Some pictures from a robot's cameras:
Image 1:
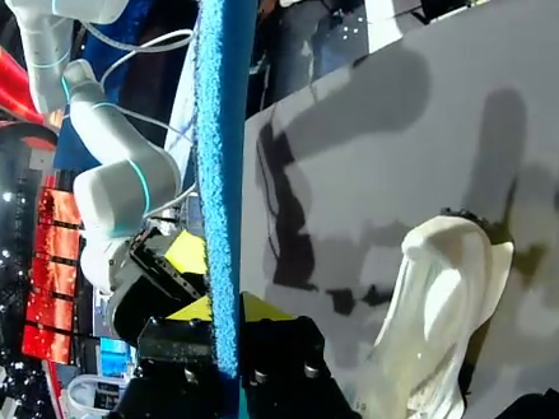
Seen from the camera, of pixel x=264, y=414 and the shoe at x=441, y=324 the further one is the shoe at x=441, y=324.
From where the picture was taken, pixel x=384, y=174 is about 13.5 inches away.
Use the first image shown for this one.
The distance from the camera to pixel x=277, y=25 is 104.5 inches.
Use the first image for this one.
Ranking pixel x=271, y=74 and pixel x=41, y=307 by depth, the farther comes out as pixel x=41, y=307.
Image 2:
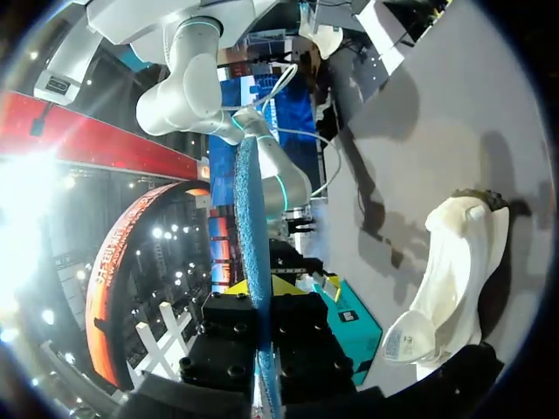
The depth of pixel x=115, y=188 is 127.4 inches.
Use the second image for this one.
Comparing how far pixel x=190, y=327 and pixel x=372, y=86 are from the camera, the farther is pixel x=190, y=327.
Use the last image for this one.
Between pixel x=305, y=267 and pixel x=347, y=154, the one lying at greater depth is pixel x=347, y=154.
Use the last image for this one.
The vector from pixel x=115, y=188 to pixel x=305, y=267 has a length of 192.3 inches.
